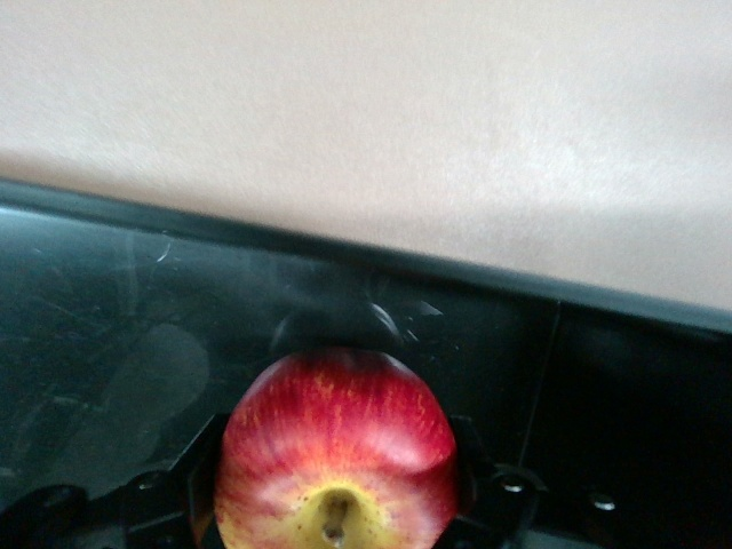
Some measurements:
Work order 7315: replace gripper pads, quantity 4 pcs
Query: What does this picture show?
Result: A red and yellow apple sits between black gripper fingers over a shiny black surface, with a plain pale beige area beyond it.
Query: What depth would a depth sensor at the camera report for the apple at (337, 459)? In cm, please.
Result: about 11.5 centimetres
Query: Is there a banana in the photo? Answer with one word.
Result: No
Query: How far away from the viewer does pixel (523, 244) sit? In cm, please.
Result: about 18.4 centimetres
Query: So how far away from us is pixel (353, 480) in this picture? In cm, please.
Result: about 11.6 centimetres
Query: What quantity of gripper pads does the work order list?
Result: 4 pcs
